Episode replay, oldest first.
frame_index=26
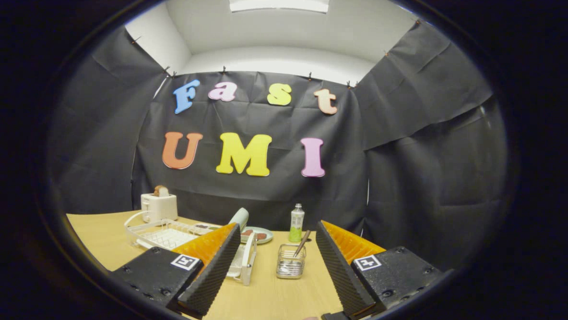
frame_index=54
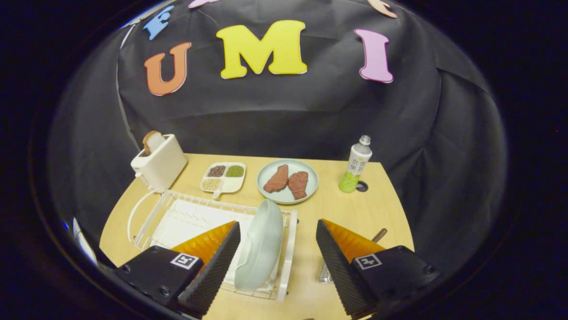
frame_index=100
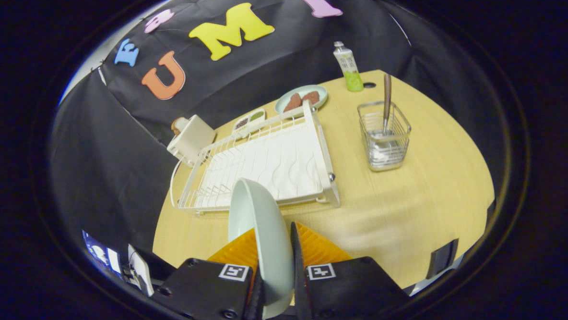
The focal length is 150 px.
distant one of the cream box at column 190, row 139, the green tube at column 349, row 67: The cream box
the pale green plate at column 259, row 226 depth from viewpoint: 95 millimeters
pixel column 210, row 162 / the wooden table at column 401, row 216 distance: 589 millimeters
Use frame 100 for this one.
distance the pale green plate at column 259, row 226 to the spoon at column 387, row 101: 296 millimeters
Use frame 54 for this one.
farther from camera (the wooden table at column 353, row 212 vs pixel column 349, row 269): The wooden table at column 353, row 212
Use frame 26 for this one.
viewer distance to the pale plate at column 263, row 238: 601 millimeters
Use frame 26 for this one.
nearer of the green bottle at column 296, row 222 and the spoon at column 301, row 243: The spoon
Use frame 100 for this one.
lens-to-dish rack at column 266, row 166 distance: 377 millimeters
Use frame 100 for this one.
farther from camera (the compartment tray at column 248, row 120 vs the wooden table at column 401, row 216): The compartment tray
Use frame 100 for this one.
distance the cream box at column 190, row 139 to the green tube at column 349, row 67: 635 millimeters
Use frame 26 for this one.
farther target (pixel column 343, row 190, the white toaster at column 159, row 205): Pixel column 343, row 190
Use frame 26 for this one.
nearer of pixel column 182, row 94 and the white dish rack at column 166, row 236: The white dish rack at column 166, row 236
